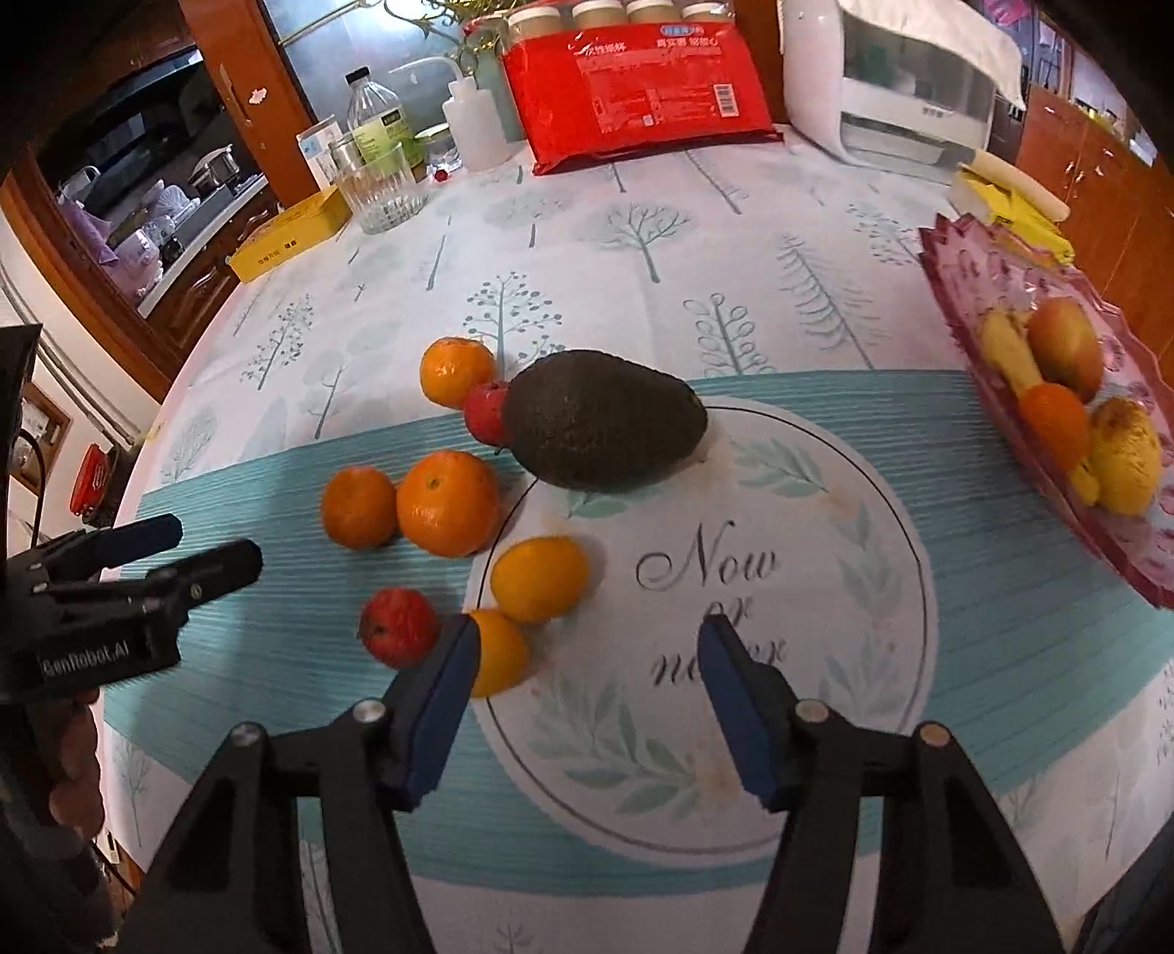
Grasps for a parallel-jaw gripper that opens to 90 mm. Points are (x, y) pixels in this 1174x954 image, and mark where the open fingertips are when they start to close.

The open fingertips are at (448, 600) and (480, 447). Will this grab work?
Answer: Yes

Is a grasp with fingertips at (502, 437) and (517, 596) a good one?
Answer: No

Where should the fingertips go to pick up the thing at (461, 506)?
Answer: [[455, 604], [459, 446]]

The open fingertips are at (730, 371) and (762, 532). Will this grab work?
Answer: No

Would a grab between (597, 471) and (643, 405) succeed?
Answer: No

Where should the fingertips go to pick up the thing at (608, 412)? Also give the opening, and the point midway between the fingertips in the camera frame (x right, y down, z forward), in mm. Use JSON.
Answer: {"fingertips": [[520, 494], [698, 385]], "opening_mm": 90, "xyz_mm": [10, -28, 183]}

